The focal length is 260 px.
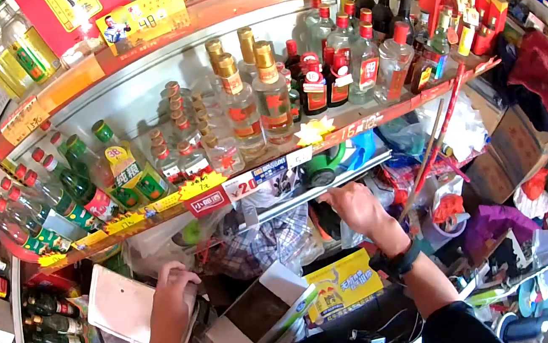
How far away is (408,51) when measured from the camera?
21.38 inches

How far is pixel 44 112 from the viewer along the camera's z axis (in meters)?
0.25

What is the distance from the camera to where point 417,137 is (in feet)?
3.17

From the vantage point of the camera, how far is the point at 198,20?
0.28 m

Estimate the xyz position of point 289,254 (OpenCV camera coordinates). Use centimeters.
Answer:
(6.7, 33.7, 102.7)

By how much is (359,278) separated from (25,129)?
4.859ft

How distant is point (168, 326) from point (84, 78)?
1.309 feet

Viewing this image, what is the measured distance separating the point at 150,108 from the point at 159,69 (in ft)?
0.45

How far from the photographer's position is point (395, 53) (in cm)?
54.8

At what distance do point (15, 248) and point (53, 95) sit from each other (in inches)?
36.55

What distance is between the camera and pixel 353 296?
1.23 m

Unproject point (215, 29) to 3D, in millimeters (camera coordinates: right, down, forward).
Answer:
(-143, -383, 611)

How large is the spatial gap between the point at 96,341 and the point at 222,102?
1.07 meters

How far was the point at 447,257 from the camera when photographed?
127.5 cm

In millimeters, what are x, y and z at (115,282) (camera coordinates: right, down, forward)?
(-511, 360, 677)

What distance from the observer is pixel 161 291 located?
374 mm

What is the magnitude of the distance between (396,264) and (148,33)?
0.52 meters

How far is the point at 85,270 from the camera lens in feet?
3.13
